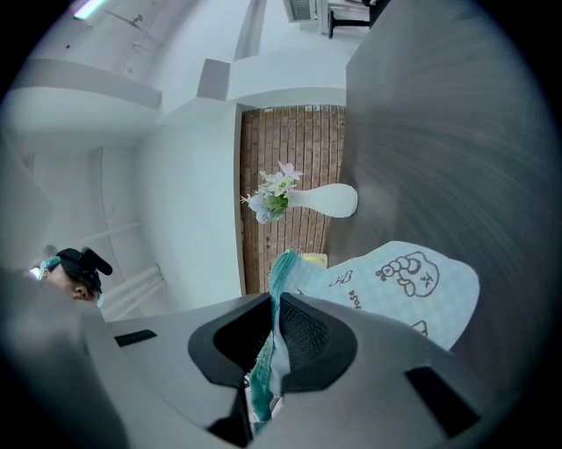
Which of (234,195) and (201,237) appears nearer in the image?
(234,195)

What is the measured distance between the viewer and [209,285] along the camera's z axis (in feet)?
4.188

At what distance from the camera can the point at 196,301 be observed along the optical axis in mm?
1438

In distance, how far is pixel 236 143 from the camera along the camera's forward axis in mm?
892

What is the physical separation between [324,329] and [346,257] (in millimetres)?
412

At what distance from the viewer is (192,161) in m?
0.983

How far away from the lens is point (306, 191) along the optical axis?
1.272ft

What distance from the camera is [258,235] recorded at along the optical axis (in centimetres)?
113.7

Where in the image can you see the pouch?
[414,281]

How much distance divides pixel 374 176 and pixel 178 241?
1647 millimetres

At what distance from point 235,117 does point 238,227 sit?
2.864 feet

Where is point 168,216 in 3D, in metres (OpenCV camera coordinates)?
(-1.190, -0.127, 1.210)

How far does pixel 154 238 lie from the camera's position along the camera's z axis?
1388mm

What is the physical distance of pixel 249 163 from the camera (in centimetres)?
100.6

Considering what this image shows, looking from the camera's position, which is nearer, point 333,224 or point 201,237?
point 333,224

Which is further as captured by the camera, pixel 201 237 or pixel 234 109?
pixel 201 237

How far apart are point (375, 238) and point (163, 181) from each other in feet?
5.743

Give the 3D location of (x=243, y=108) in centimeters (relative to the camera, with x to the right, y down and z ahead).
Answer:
(-27.4, -98.0, 85.2)
